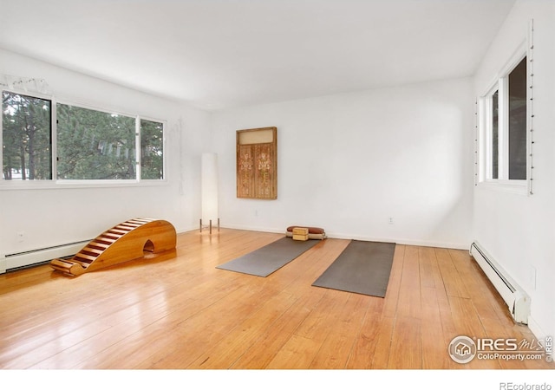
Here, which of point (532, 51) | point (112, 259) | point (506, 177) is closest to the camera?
point (532, 51)

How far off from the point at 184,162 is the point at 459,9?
4.85 m

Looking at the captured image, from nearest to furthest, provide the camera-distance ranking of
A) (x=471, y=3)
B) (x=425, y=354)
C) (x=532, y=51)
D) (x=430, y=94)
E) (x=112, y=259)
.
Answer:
(x=425, y=354)
(x=532, y=51)
(x=471, y=3)
(x=112, y=259)
(x=430, y=94)

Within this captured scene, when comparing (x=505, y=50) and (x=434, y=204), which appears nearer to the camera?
(x=505, y=50)

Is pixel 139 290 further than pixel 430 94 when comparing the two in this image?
No

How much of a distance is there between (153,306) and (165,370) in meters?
0.95

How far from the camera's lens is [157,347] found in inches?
70.5

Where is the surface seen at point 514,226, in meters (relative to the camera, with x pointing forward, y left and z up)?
(2.43, -2.04, -0.27)

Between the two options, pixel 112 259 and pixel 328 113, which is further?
pixel 328 113

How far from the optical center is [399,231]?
15.4ft

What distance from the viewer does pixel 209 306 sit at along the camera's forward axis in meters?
2.41

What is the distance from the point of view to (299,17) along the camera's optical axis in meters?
2.62

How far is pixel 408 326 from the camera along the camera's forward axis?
81.4 inches

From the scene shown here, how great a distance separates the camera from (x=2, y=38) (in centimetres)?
295

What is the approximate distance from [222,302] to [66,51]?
10.9 ft

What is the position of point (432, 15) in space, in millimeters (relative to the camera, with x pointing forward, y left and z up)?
(2605, -1432, 1665)

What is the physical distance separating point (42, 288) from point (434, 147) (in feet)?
17.5

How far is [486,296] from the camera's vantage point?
258 cm

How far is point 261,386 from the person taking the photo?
1.45m

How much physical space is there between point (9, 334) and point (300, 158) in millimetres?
4493

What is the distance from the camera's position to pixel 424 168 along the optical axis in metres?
4.48

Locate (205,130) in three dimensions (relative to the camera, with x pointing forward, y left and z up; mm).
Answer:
(6258, 1590, 1435)

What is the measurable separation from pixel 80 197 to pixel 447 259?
5.12 metres
